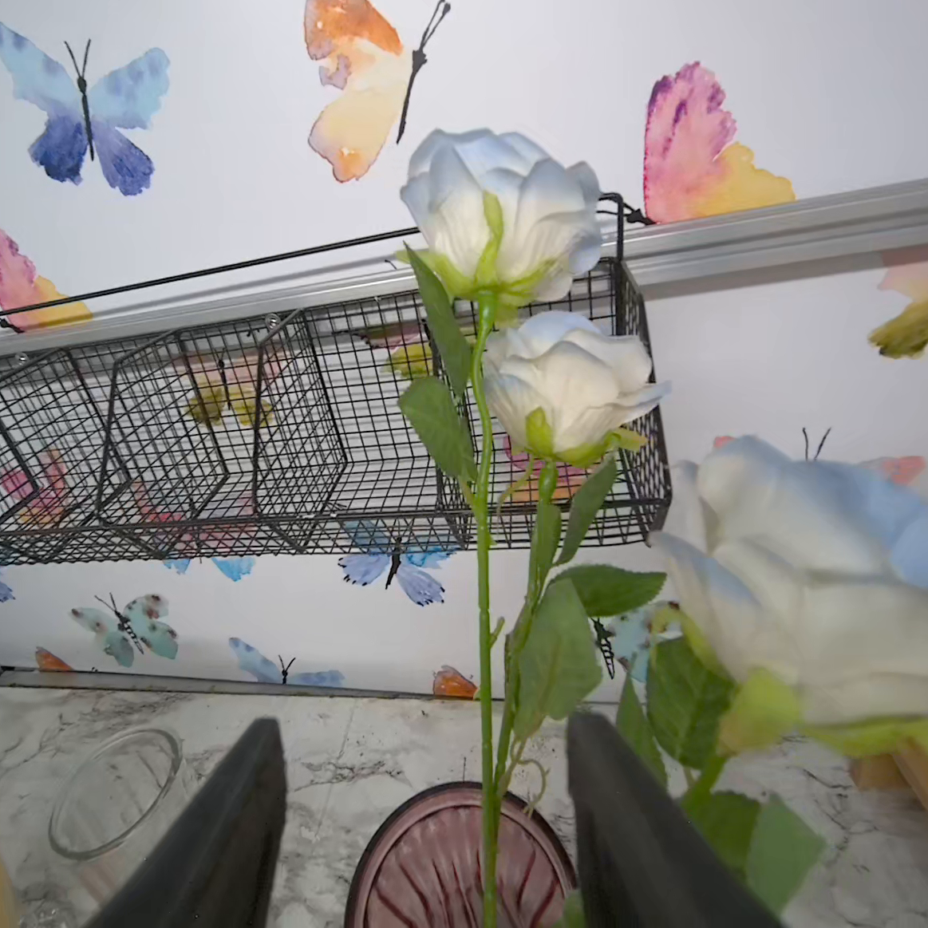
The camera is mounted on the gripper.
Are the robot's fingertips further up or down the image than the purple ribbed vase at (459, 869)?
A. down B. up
B.
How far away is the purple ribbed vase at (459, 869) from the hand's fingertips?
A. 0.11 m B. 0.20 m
B.
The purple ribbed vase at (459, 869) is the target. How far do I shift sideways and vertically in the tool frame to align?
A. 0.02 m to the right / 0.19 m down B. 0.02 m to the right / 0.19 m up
A.
